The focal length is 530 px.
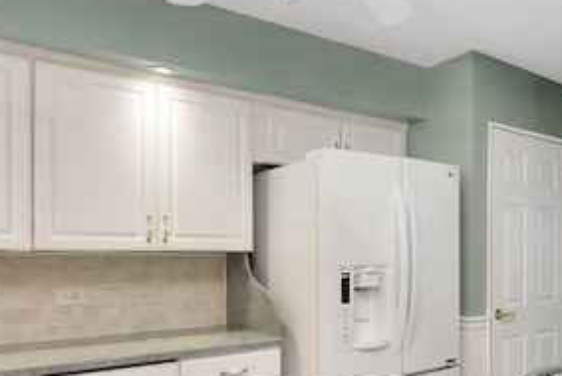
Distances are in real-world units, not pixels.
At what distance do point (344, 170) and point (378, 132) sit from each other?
0.87 metres

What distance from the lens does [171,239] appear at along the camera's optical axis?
2585 mm

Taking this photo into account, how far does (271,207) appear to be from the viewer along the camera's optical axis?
2.79 metres

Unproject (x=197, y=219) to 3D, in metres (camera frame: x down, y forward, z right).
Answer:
(0.16, 2.64, -0.36)

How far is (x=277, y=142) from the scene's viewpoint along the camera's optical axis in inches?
114

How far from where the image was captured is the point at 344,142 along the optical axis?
3064 mm

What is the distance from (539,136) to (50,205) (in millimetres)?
2699

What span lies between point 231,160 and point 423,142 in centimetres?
123

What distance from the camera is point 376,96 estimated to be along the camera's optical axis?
3.04 metres

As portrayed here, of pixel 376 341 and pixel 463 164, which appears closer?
pixel 376 341

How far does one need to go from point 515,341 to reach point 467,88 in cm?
155

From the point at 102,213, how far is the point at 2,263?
19.3 inches

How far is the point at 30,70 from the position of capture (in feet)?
7.98

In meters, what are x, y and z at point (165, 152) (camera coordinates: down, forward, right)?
(-0.15, 2.61, -0.49)

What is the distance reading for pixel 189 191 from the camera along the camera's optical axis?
8.65ft

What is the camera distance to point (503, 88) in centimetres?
302

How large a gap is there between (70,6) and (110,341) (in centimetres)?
143

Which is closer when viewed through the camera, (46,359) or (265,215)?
(46,359)

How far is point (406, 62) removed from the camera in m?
3.15

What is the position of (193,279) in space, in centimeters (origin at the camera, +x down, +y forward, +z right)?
(50, 293, -43)

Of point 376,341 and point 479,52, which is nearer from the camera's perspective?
point 376,341
